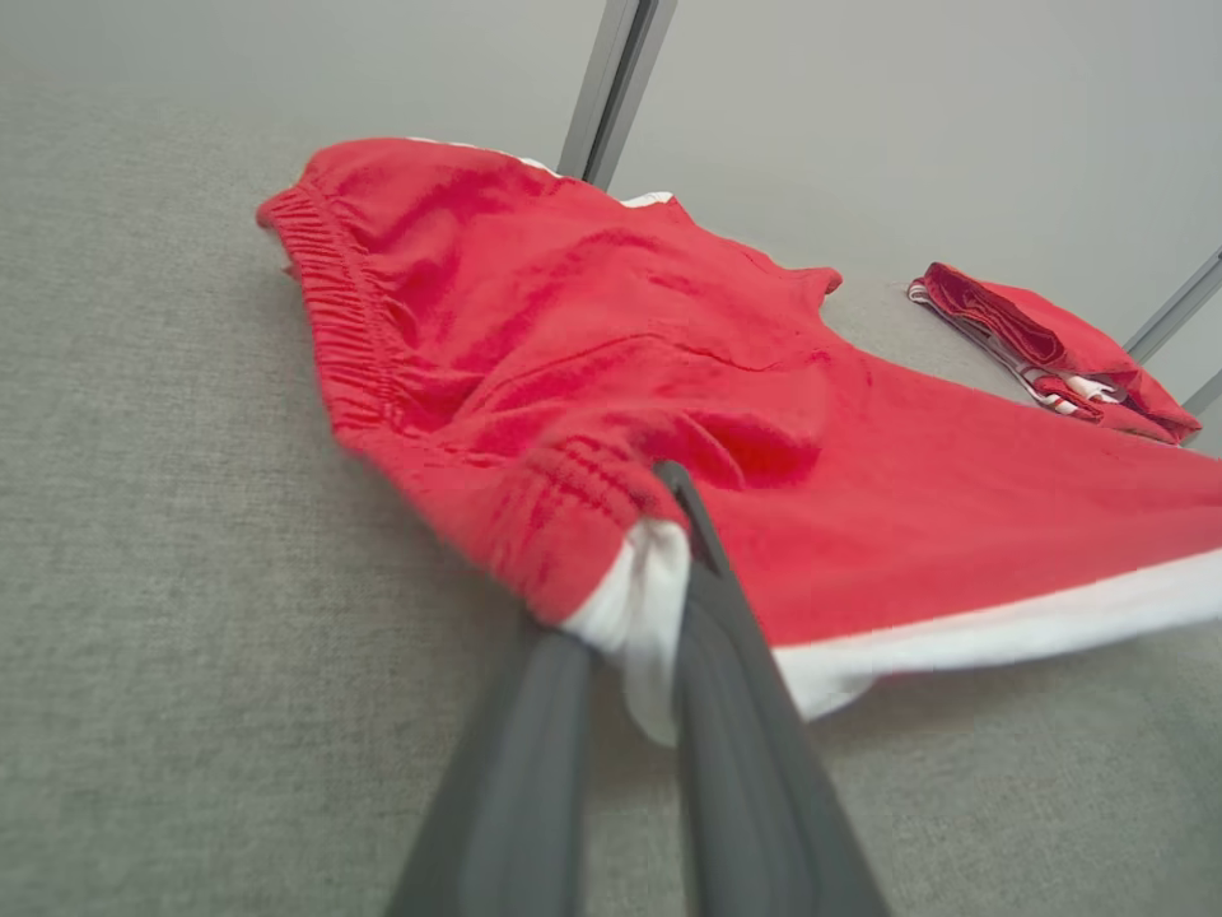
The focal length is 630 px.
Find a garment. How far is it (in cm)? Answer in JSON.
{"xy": [1069, 364], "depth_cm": 40.7}
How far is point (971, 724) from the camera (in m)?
0.20
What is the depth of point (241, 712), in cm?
12.4
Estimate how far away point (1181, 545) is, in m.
0.18
